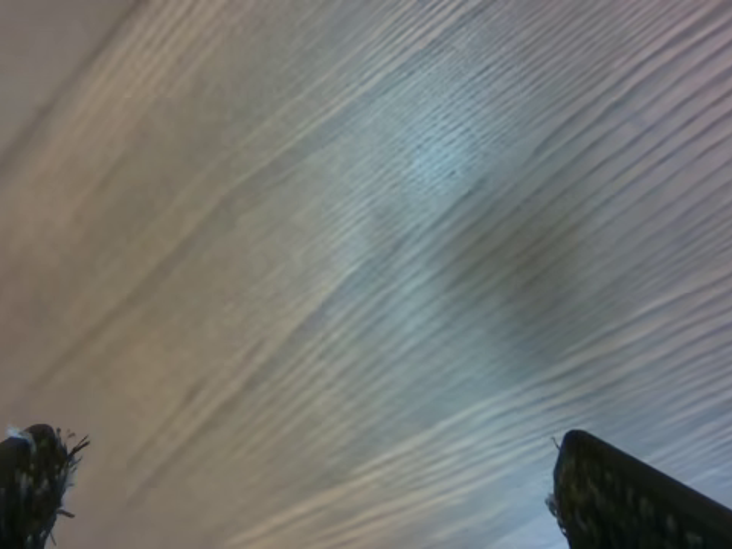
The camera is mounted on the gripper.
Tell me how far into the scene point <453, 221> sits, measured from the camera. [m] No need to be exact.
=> I'd say 0.33 metres.
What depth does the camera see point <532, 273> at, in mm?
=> That's 322 millimetres.
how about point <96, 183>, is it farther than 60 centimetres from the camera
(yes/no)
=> No.
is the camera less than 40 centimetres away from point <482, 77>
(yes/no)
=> Yes.
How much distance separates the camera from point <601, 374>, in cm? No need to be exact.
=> 32 centimetres.
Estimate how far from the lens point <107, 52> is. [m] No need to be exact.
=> The depth is 0.36 metres.
